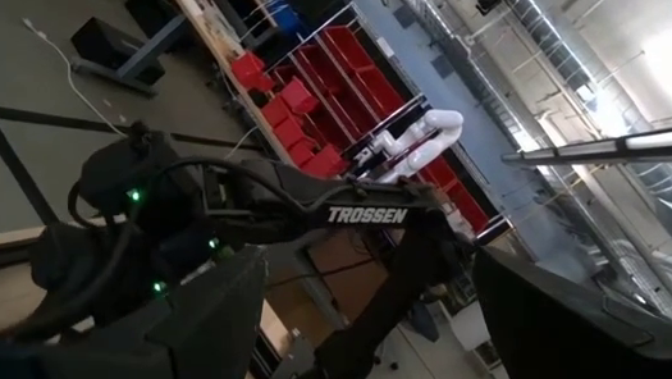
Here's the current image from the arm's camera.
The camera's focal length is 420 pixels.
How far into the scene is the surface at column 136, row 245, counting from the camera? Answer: That's 0.34 m.
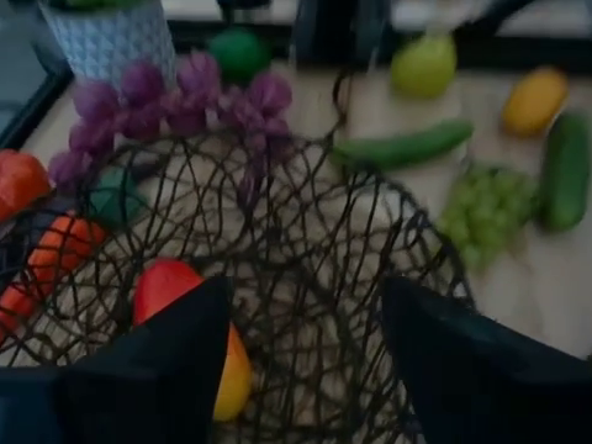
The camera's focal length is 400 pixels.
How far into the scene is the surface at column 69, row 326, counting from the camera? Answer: That's 0.33 m.
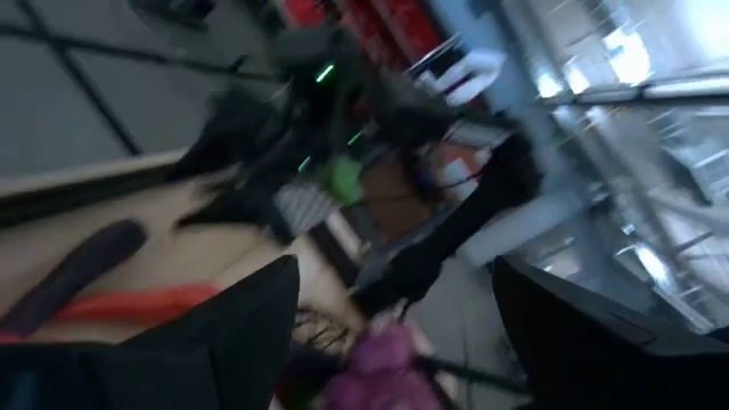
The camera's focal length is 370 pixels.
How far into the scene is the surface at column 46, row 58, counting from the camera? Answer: That's 1.48 m.
